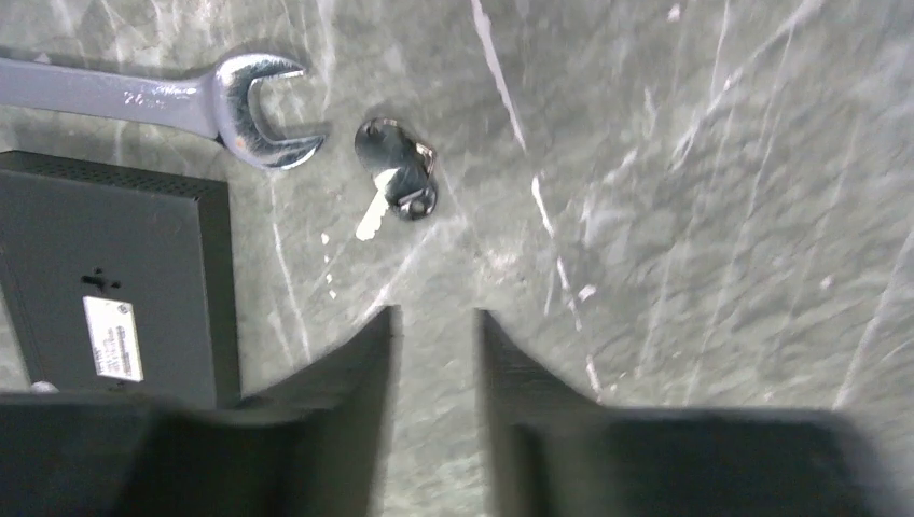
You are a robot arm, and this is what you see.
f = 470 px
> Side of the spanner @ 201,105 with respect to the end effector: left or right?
Left
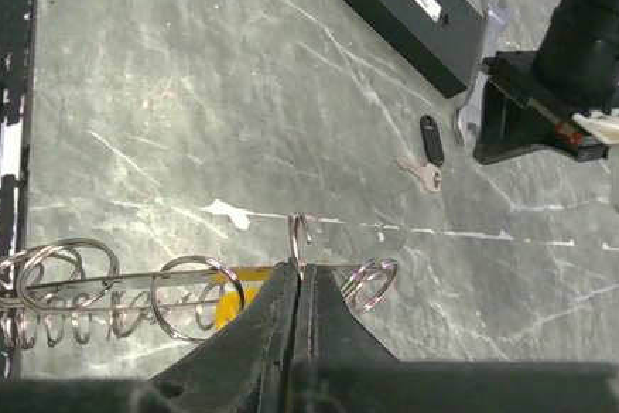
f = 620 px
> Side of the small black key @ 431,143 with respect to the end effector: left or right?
Right
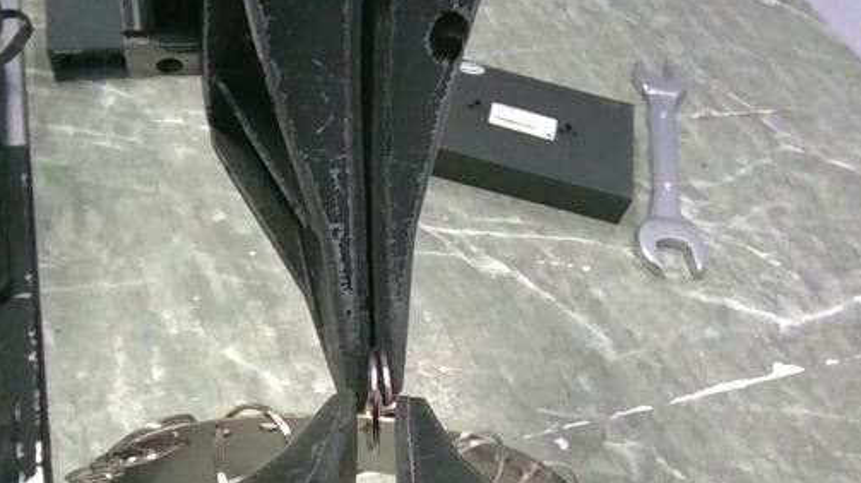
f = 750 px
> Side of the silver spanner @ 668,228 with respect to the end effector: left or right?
Right
